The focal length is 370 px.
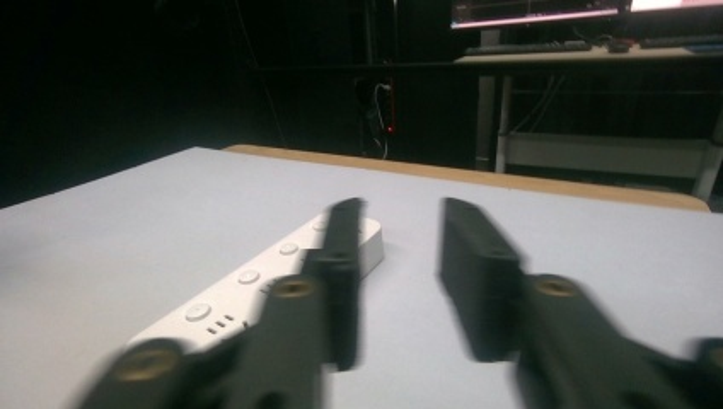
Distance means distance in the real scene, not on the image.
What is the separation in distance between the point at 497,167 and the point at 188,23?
148.6 centimetres

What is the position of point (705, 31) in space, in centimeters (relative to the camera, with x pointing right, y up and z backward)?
(126.3, 63.5, -135.8)

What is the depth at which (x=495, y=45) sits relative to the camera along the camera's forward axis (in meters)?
1.67

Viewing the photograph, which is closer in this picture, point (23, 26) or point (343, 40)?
point (23, 26)

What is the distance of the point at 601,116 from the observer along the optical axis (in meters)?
1.84

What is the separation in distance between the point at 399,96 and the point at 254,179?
188.6 cm

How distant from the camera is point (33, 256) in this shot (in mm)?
380

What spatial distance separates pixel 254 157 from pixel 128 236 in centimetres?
28.5

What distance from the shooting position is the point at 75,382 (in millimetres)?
228

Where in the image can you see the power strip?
(258, 282)

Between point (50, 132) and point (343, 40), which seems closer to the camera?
point (50, 132)

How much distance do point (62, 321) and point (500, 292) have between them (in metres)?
0.34

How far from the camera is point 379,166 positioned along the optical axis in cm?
61.7

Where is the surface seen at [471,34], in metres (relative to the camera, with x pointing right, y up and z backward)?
(0.524, 0.804, -1.751)

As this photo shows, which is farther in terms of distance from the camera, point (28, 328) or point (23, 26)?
point (23, 26)

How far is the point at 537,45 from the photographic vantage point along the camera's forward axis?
1459 millimetres

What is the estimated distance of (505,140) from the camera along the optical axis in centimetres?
177.1

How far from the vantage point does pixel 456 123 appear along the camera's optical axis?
217.2 cm
